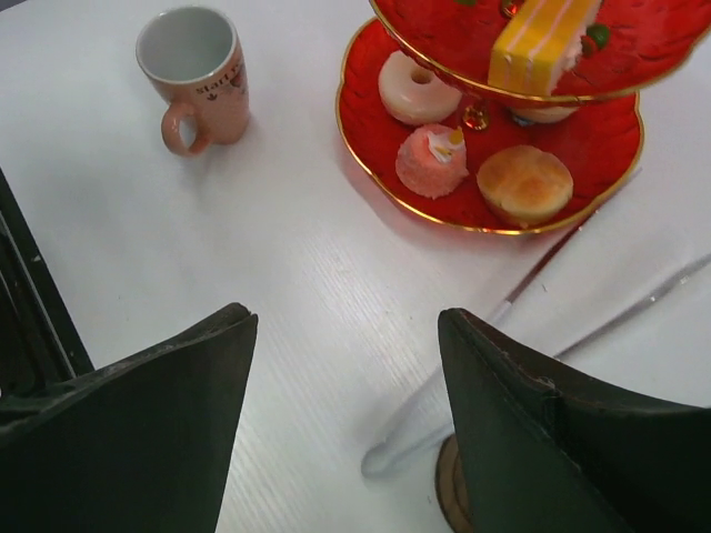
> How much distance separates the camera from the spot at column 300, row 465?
0.282 meters
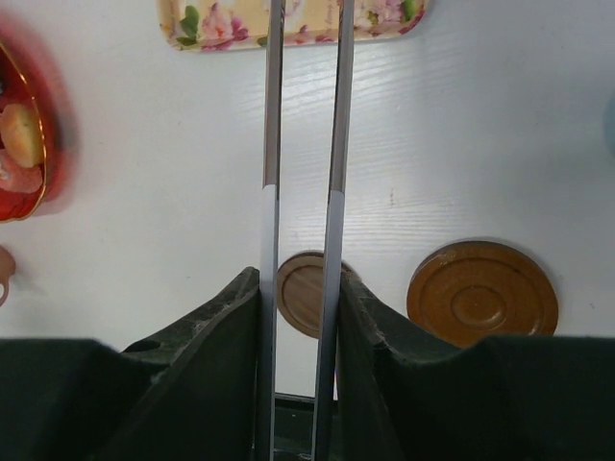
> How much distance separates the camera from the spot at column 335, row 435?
0.402 meters
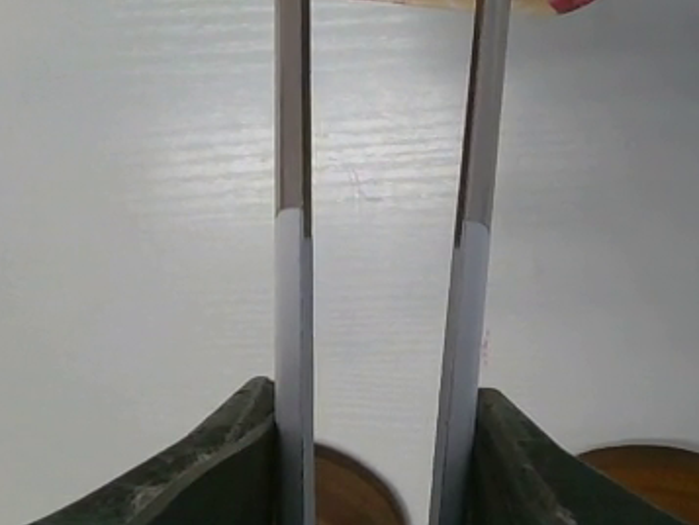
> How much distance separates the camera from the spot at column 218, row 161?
0.251 meters
